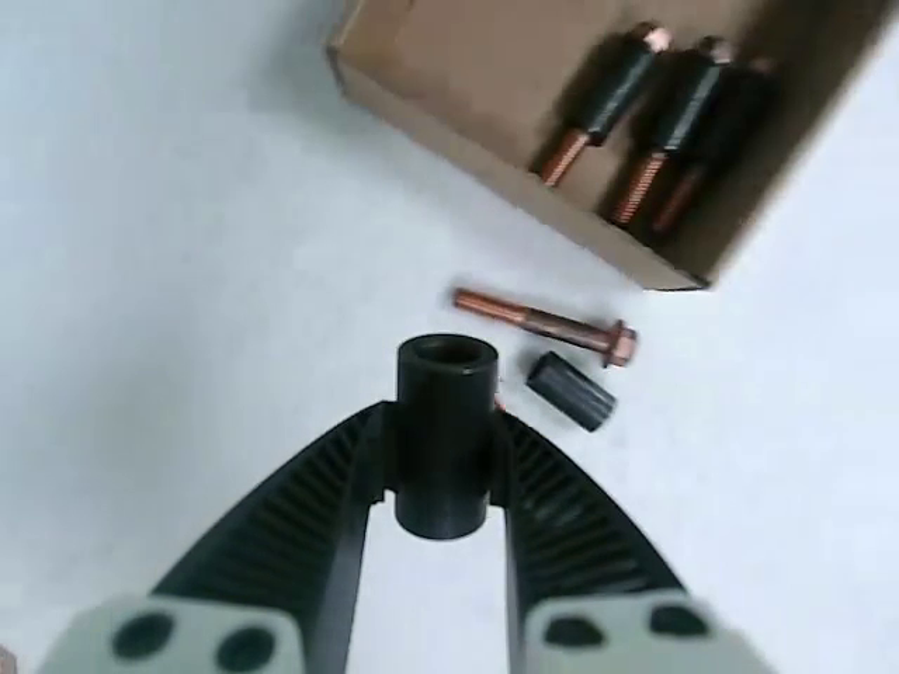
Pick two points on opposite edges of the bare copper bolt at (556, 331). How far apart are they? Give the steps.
Actual span ≈ 6.5 cm
Edges: (474, 314), (636, 348)
Span in the image = √((636 − 474)² + (348 − 314)²) = 166 px
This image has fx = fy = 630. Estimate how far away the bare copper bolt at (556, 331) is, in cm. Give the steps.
Depth = focal length × actual span ÷ span in the image = 630 × 6.5 ÷ 166 = 24.7 cm
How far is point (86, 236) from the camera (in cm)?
25.0
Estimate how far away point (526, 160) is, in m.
0.255
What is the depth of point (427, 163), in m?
0.255
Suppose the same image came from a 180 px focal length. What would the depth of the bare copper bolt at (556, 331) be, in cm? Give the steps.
Depth = focal length × actual span ÷ span in the image = 180 × 6.5 ÷ 166 = 7.0 cm
